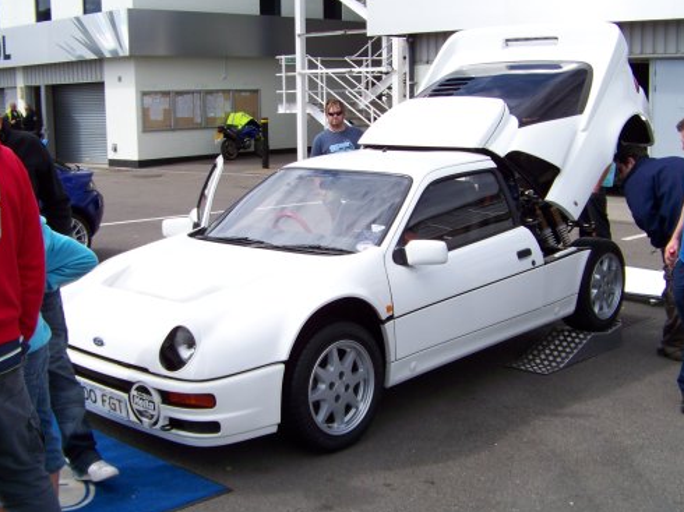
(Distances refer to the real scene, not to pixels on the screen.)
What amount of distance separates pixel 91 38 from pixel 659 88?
16087 millimetres

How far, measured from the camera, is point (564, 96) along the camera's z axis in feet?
22.1

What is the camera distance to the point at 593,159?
260 inches

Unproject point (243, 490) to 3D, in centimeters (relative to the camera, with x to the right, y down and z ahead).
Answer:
(-48, 114, 430)

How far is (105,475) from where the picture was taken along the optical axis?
4.26 metres

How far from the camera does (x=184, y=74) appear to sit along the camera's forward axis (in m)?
25.3

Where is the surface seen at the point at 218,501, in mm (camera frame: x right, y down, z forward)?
(-585, 1163, 4189)

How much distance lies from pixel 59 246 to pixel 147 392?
0.99 metres

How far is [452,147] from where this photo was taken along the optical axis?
19.9 ft

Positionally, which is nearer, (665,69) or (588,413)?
(588,413)

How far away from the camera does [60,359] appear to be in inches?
160

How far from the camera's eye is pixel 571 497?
163 inches

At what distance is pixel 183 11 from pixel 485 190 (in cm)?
2002

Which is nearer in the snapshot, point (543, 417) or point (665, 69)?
point (543, 417)

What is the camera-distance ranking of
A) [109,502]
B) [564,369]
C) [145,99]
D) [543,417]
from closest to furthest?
[109,502] < [543,417] < [564,369] < [145,99]

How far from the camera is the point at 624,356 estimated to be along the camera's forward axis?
6419 mm

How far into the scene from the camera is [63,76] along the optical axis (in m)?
27.2

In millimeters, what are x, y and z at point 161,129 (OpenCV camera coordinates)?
(-5133, -3608, 25086)

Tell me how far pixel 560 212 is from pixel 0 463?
4.91 meters

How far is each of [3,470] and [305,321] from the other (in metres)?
1.92

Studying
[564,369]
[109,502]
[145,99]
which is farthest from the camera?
[145,99]

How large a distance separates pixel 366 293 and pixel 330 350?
382mm

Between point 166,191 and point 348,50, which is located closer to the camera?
point 166,191
